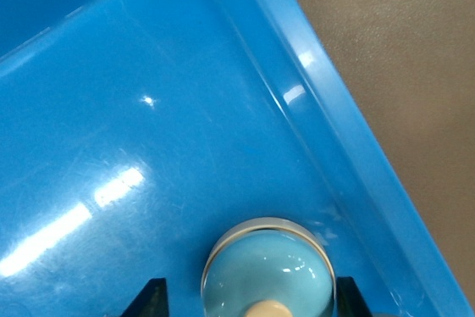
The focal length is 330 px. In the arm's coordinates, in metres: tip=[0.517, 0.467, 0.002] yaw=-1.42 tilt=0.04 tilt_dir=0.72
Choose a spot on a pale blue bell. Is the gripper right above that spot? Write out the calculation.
Pale blue bell: pixel (267, 303)
Where the gripper would land: (251, 286)
Gap right in the picture ≈ 0.009 m
Gap up in the picture ≈ 0.011 m (measured parallel to the ground, though from here the point appears below the landing spot)
Picture right, in the arm's axes = (cos(yaw), sin(yaw)) = (cos(-1.42), sin(-1.42)) = (0.150, -0.989)
Picture up, in the arm's axes = (-sin(yaw), cos(yaw)) = (0.989, 0.150)
Move = gap right · picture right + gap up · picture up = 0.009 · (0.150, -0.989) + 0.011 · (0.989, 0.150) = (0.012, -0.007) m
Goal = tip + move = (0.517, 0.467) + (0.012, -0.007) = (0.529, 0.460) m
Length of the move = √(0.012² + (-0.007)²) = 0.014 m
Lined up (within 0.02 m)? 0.014 < 0.02, so yes
